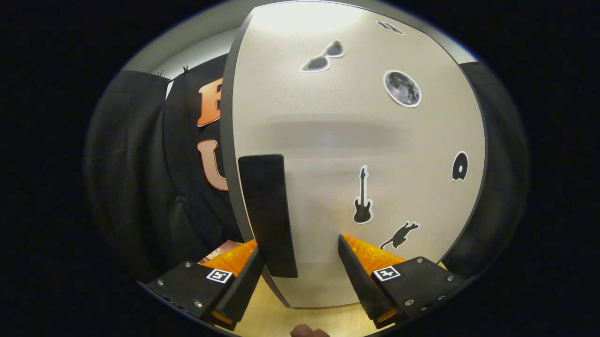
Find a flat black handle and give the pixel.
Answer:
[267, 215]

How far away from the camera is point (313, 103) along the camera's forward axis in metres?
0.11

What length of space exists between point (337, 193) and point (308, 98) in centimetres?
9.6

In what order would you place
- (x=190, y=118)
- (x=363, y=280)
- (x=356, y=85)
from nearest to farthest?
(x=363, y=280) → (x=356, y=85) → (x=190, y=118)

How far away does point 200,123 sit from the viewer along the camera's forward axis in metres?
0.51

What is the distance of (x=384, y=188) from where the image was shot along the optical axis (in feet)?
0.43

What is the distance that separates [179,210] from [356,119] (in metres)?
0.88

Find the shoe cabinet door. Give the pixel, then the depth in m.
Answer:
(351, 140), 0.121 m

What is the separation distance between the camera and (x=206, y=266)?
0.225ft

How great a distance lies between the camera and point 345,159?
0.409ft

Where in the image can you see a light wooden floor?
(276,318)

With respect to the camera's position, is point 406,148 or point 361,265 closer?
point 361,265

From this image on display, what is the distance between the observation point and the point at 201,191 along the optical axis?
0.60 m

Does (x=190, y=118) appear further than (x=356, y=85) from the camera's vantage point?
Yes

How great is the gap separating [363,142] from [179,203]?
2.825 feet

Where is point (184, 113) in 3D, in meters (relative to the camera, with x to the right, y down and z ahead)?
(-0.564, -0.334, 0.501)

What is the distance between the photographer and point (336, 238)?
143 millimetres

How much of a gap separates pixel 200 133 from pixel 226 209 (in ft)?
1.32

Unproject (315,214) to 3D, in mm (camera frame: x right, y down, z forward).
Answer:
(10, 41, 136)

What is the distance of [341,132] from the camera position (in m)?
0.12
